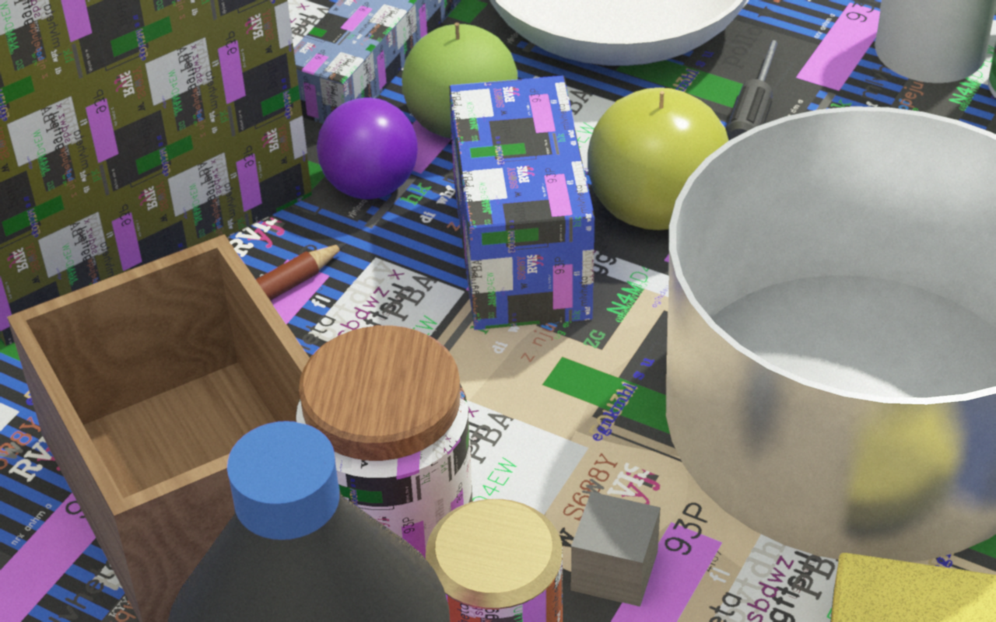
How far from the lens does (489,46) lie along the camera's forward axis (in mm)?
1071

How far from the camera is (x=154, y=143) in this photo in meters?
0.974

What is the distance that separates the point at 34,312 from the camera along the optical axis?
2.909 ft

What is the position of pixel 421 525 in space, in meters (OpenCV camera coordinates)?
(-0.032, 0.090, 0.781)

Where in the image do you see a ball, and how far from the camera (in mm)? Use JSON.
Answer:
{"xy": [367, 148], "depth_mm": 1027}

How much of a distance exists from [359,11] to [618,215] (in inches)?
8.87

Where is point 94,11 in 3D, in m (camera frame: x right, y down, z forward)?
(-0.195, -0.145, 0.902)

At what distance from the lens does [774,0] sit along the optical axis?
119.4 centimetres

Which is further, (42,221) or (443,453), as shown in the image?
(42,221)

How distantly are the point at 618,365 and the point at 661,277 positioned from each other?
0.070 meters

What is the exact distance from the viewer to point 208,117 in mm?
987

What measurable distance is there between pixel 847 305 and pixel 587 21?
0.946 feet

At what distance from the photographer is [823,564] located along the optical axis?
876mm

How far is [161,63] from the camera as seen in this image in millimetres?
946

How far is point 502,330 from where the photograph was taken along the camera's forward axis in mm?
990

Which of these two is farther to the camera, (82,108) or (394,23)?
(394,23)

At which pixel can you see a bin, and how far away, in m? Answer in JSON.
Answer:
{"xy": [158, 404], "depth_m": 0.954}

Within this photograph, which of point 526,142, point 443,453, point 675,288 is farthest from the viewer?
point 526,142

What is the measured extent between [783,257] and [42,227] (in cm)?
38.7
